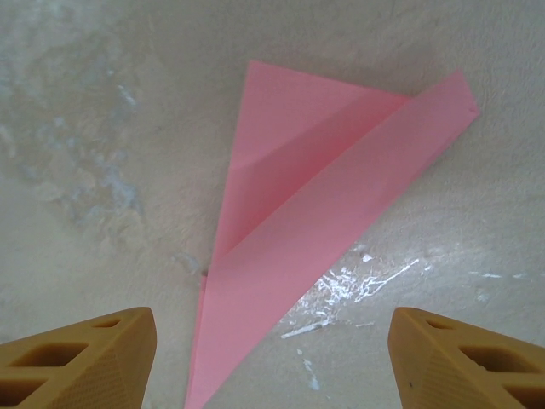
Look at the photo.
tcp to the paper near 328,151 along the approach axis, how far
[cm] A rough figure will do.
Something like 6 centimetres.
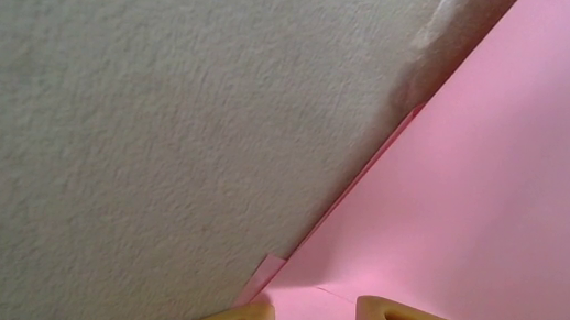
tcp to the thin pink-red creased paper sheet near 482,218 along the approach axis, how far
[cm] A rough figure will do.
Something like 4 centimetres.
